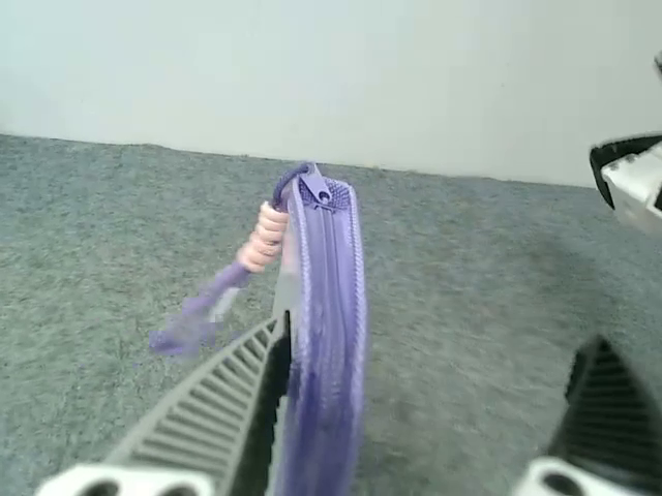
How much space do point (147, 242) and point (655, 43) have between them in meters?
0.597

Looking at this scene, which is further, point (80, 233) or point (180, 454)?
point (80, 233)

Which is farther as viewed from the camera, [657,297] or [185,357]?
[657,297]

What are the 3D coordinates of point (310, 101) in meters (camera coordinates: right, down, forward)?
(-0.022, -0.172, 0.544)

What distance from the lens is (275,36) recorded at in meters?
0.492

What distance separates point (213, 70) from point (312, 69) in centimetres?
10.8

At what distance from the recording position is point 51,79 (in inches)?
19.17

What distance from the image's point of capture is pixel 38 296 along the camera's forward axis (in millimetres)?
378

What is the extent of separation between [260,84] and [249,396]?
0.482m

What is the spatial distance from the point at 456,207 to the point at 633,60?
0.261 meters

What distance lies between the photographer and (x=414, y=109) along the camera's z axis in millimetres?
564

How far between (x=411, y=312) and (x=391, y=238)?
105 mm

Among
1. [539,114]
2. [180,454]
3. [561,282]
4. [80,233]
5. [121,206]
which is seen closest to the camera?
[180,454]

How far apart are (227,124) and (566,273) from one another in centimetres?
42.5

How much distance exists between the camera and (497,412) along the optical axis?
37.8 centimetres

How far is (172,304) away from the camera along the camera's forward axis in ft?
1.302

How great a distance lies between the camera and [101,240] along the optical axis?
1.428 ft

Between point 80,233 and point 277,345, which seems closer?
point 277,345

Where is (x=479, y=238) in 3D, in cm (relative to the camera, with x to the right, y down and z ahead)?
(17.4, -1.3, 54.5)

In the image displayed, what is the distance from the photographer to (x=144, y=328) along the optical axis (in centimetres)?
37.5

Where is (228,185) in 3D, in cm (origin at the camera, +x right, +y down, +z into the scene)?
(-11.6, -7.3, 53.3)

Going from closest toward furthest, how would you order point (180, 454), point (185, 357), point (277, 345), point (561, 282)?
point (180, 454), point (277, 345), point (185, 357), point (561, 282)

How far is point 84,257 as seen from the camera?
1.364 feet
